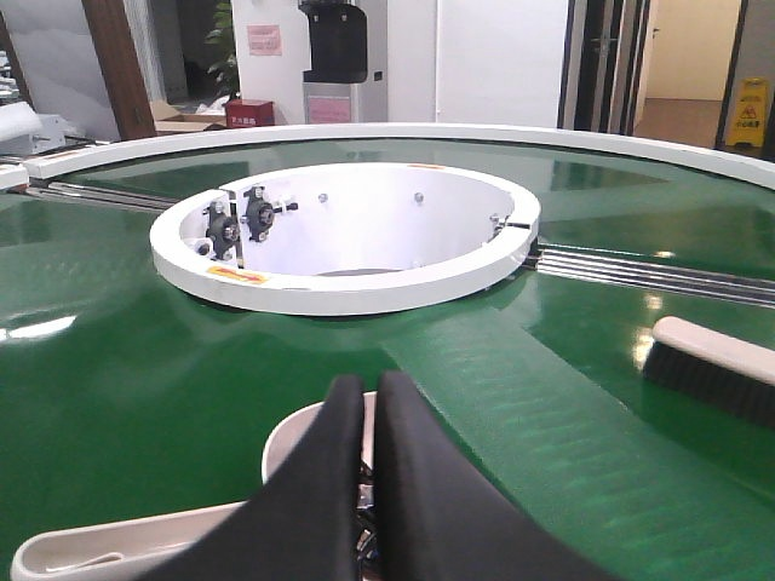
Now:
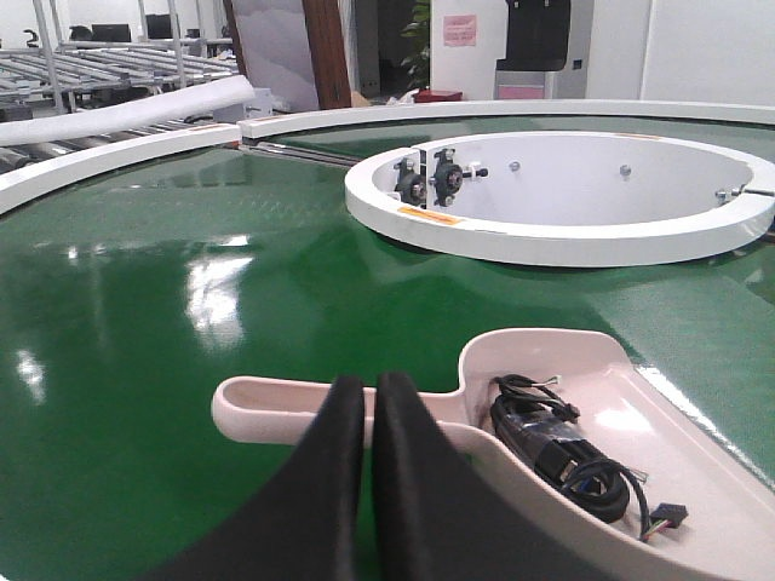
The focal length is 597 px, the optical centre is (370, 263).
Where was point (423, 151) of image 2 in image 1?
[231, 192]
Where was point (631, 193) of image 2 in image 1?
[425, 217]
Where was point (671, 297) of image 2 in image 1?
[452, 334]
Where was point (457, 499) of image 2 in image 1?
on the gripper
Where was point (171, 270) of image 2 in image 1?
out of view
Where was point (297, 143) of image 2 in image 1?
[95, 181]
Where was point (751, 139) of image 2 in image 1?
[519, 159]
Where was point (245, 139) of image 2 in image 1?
[33, 180]
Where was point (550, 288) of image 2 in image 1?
[353, 338]
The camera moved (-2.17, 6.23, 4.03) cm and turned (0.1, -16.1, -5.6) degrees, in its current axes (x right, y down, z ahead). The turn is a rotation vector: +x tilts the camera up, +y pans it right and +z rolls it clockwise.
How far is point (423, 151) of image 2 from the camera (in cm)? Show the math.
Match in image 1: (231, 192)
Lens distortion: small
Without the rotation = (231, 192) rotated by (-0.1, 16.1, 5.6) degrees = (408, 190)
Parallax in y = 190 - 151 = 39 px
Pixels from centre = 190 - 263 = -73 px
Depth = (focal length * move down - pixels from centre * move ahead) / parallax = (597 * 6.23 - (-73) * 4.03) / 39 = (3719.31 - (-294.19)) / 39 = 4013.5 / 39 = 102.9 cm
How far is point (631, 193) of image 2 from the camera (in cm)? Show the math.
Match in image 1: (425, 217)
Lens distortion: small
Without the rotation = (425, 217) rotated by (-0.1, 16.1, 5.6) degrees = (608, 229)
Parallax in y = 229 - 193 = 36 px
Pixels from centre = 229 - 263 = -34 px
Depth = (focal length * move down - pixels from centre * move ahead) / parallax = (597 * 6.23 - (-34) * 4.03) / 36 = (3719.31 - (-137.02)) / 36 = 3856.33 / 36 = 107.1 cm
